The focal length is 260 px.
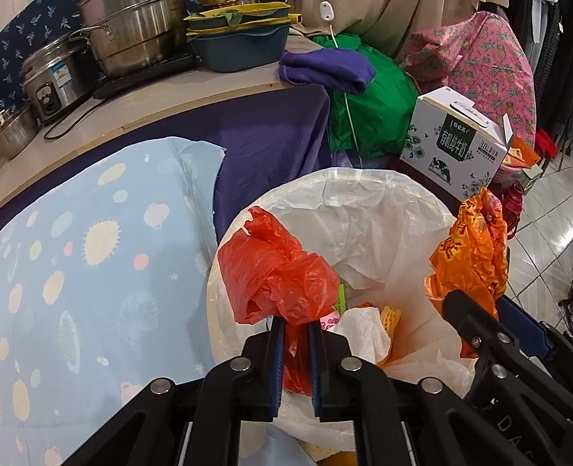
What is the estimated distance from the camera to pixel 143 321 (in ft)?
0.69

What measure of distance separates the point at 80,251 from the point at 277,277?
0.975ft

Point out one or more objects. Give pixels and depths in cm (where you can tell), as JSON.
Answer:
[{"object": "bench", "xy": [166, 95], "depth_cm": 43.5}, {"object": "crumpled red plastic bag", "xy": [274, 279], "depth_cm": 10.2}, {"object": "thin white plastic bag", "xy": [372, 223], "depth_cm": 29.6}, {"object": "large steel stockpot", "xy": [132, 24]}]

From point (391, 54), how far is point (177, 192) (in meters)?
1.03

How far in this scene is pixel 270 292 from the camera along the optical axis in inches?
3.96

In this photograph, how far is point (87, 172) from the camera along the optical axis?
355 mm

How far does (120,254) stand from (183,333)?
0.12 meters

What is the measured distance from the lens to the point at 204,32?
1.262ft

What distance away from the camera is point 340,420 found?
0.06 metres

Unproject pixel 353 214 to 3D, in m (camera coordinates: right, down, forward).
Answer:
(0.077, -0.022, 0.292)

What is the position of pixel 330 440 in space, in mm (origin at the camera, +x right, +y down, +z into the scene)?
(26, 126, 121)

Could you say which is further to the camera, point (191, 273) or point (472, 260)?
point (191, 273)

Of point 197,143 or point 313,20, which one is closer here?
point 197,143

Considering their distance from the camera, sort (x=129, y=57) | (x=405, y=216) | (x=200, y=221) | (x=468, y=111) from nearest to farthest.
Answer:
(x=405, y=216)
(x=200, y=221)
(x=129, y=57)
(x=468, y=111)

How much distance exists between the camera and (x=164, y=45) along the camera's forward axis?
0.48 meters

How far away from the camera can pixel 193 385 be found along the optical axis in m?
0.07

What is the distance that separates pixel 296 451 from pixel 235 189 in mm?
643

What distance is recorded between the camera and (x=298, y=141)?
648 millimetres
